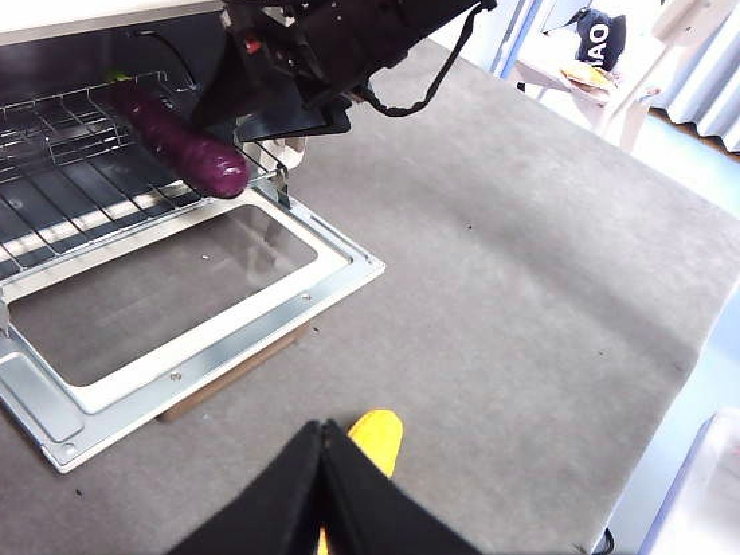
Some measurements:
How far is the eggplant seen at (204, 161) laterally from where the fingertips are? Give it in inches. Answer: left: 3.2 in
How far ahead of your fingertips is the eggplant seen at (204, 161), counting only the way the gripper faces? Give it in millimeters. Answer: 335 mm
